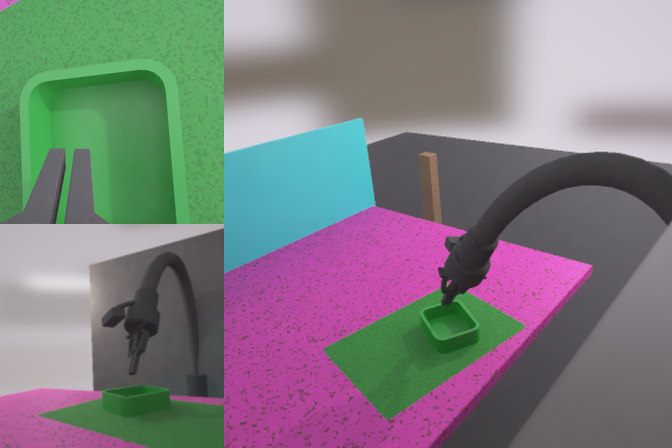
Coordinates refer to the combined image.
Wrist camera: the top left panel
Is the tray left or right of the robot hand?
Answer: Right
The tray — depth? Roughly is fine.
Answer: 19 centimetres
